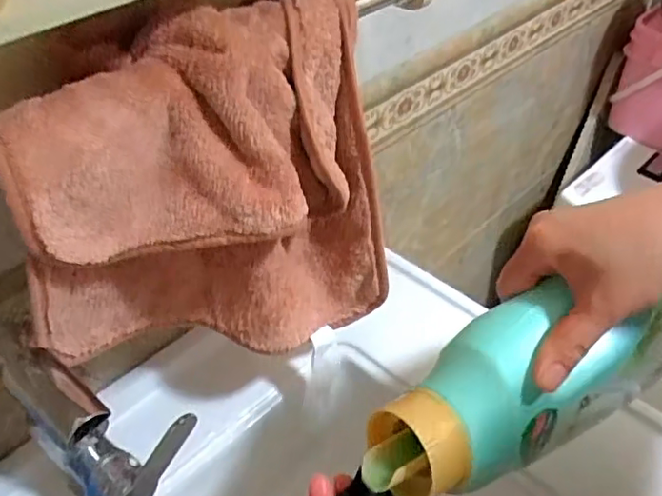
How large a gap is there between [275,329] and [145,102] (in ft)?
0.728

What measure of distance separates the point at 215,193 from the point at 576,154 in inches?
40.87

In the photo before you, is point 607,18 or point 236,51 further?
point 607,18

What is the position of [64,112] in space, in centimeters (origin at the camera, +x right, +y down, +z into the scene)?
(-14.8, -7.5, 33.6)

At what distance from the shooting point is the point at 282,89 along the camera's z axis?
1.306 feet

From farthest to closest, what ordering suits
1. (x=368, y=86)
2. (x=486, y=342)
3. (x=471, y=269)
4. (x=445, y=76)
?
1. (x=471, y=269)
2. (x=445, y=76)
3. (x=368, y=86)
4. (x=486, y=342)

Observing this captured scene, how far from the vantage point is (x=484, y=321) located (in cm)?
35.6

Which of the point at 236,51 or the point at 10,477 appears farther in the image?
the point at 10,477

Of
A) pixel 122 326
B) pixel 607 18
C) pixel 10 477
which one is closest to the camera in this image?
pixel 122 326

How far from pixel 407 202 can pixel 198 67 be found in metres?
0.544

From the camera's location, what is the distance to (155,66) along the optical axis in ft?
1.203

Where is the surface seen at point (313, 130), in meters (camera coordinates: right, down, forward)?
(-0.012, -0.082, 0.421)

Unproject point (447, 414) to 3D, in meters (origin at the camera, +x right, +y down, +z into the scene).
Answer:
(0.068, 0.097, 0.347)

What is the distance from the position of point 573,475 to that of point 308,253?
29.9 cm

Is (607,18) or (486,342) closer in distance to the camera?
(486,342)

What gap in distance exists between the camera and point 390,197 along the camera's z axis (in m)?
0.842

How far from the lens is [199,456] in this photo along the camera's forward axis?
1.842ft

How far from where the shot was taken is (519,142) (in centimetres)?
106.9

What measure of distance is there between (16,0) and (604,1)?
3.383ft

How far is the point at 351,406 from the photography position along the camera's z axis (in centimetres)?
61.9

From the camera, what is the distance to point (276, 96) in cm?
39.7

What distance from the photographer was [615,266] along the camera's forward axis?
32.2cm

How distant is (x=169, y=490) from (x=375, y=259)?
28.0 cm
